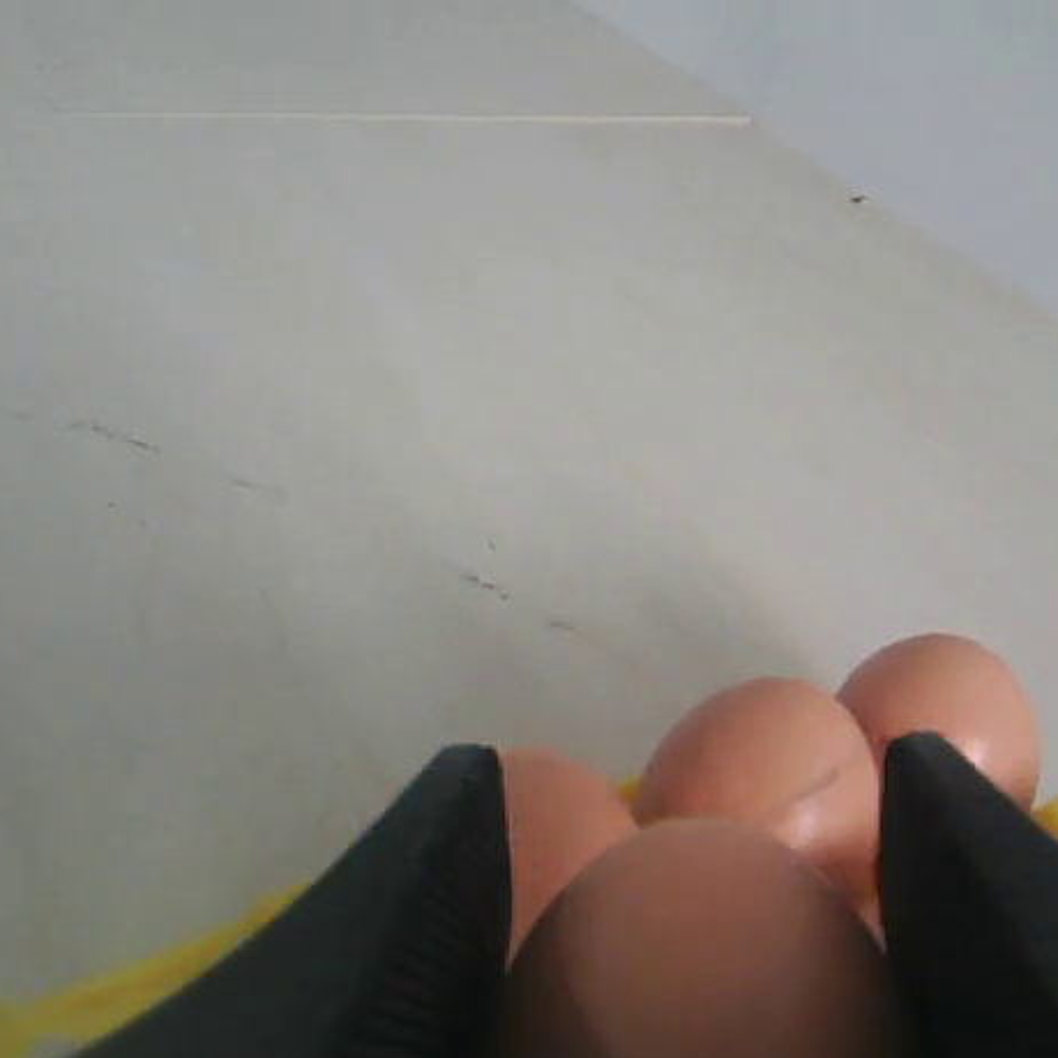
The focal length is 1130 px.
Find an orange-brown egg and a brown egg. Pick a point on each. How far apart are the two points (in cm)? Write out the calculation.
Orange-brown egg: pixel (565, 812), depth ≈ 16.7 cm
Brown egg: pixel (934, 681), depth ≈ 21.8 cm
Offset in the image plane ≈ 6.7 cm
Depth offset = 21.8 − 16.7 = 5.1 cm
Distance = √(offset in the image plane² + depth offset²) = √(6.7² + 5.1²) = 8.4 cm
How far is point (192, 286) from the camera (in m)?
0.42
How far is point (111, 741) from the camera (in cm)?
25.4
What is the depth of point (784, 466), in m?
0.40
